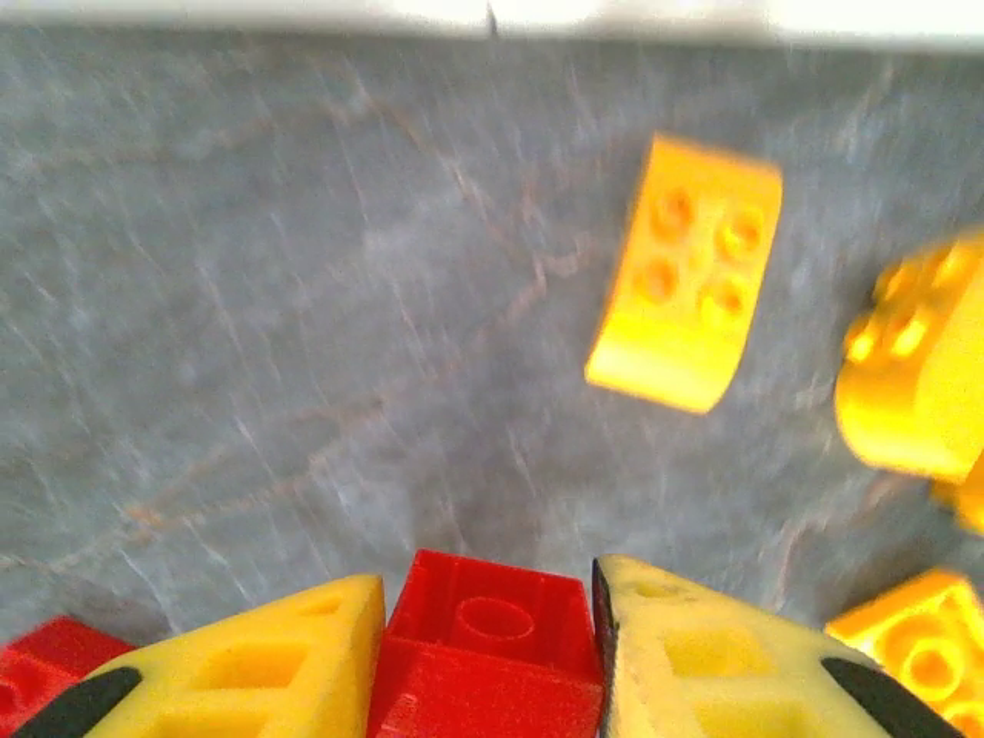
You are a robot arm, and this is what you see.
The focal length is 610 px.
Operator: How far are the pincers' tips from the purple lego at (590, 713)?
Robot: This image doesn't seem to have a purple lego in it.
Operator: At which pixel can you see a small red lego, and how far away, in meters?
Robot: (489, 654), 0.087 m
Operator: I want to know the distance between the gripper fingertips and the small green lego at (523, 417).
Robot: I don't see any small green lego in this image.
